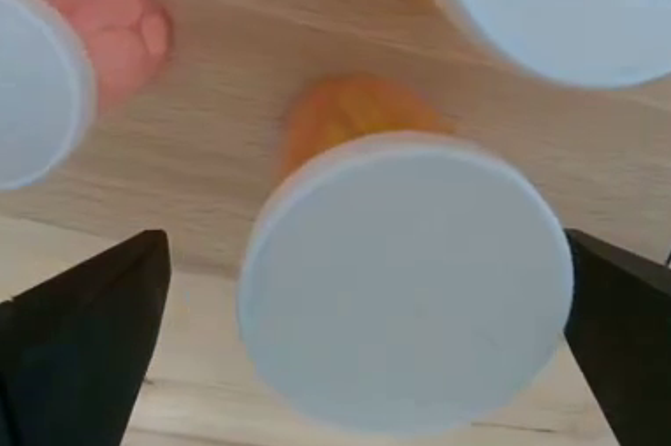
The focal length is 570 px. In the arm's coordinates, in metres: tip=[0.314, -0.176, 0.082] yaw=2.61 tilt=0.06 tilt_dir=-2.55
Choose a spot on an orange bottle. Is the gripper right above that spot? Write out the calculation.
Orange bottle: pixel (406, 299)
Going straight down, the gripper lands at: (362, 254)
Error right in the picture ≈ 0.004 m
Error up in the picture ≈ 0.005 m (measured parallel to the ground, though from here the point appears below the landing spot)
Picture right, in the arm's axes = (cos(yaw), sin(yaw)) = (cos(2.61), sin(2.61)) = (-0.862, 0.507)
Picture up, in the arm's axes = (-sin(yaw), cos(yaw)) = (-0.507, -0.862)
Move = error right × picture right + error up × picture up = 0.004 × (-0.862, 0.507) + 0.005 × (-0.507, -0.862) = (-0.006, -0.002) m
Goal = tip + move = (0.314, -0.176) + (-0.006, -0.002) = (0.308, -0.178) m
Length of the move = √((-0.006)² + (-0.002)²) = 0.006 m
Lined up (within 0.02 m)? 0.006 < 0.02, so yes
